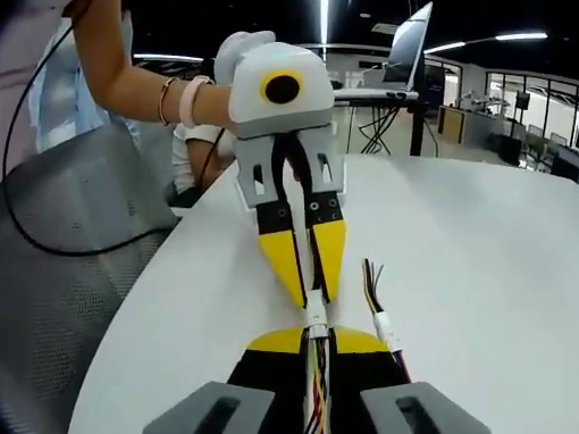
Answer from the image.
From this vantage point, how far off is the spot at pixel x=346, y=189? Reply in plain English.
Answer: The z-distance from the camera to the spot at pixel x=346, y=189 is 36.4 cm.
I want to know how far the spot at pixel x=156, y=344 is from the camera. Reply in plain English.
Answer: As far as I can tell, the spot at pixel x=156, y=344 is 15.0 cm from the camera.
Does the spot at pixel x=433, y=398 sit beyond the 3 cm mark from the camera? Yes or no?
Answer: yes
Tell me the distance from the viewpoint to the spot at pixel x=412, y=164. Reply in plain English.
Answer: Measured from the camera, the spot at pixel x=412, y=164 is 46.3 cm away.
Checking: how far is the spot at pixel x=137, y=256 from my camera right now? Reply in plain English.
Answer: As far as I can tell, the spot at pixel x=137, y=256 is 24.3 cm from the camera.
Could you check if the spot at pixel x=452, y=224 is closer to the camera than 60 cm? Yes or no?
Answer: yes
